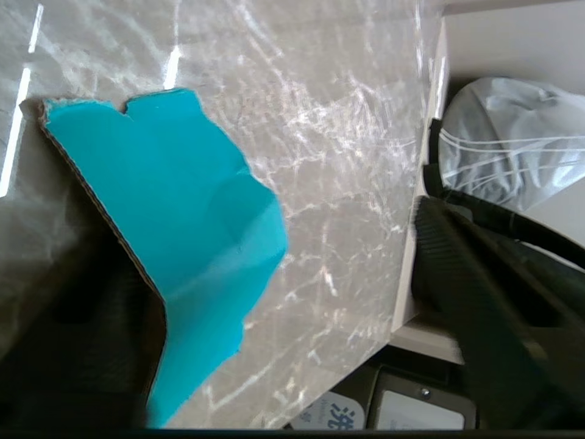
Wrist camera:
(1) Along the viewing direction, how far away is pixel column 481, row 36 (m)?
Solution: Approx. 0.548 m.
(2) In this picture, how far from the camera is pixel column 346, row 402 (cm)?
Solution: Approx. 53.1 cm.
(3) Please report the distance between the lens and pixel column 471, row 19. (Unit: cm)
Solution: Approx. 51.7 cm.
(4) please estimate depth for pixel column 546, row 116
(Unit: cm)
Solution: Approx. 61.1 cm.
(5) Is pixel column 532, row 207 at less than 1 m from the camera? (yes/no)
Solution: Yes.
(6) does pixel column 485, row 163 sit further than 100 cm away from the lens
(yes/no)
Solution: No.
